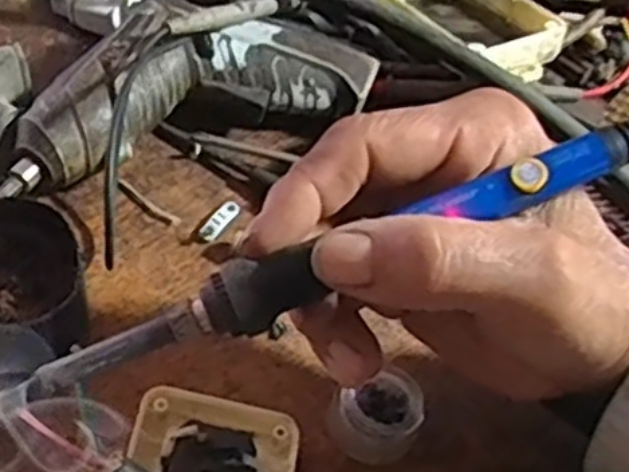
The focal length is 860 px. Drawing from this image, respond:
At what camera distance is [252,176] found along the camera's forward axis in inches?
16.01

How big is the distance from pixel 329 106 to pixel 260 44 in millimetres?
43

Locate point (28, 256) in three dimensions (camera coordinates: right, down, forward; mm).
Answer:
(-115, 8, 334)

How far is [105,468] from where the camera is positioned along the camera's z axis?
25.6 centimetres

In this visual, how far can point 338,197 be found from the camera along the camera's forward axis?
0.830 feet

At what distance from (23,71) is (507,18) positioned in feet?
0.842

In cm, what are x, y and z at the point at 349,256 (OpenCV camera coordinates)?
(0.9, 0.6, 23.3)

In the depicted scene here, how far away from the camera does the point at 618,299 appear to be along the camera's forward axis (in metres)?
0.256

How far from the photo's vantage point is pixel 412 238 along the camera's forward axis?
8.95 inches

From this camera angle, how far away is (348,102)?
42.1 cm

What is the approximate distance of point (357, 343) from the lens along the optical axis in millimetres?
265

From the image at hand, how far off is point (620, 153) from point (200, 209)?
19.4 cm

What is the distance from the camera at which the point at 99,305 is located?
13.78 inches

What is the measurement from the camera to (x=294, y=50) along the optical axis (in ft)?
1.372

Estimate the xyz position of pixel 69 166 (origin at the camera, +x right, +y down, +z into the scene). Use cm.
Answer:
(-10.5, -2.9, 36.1)
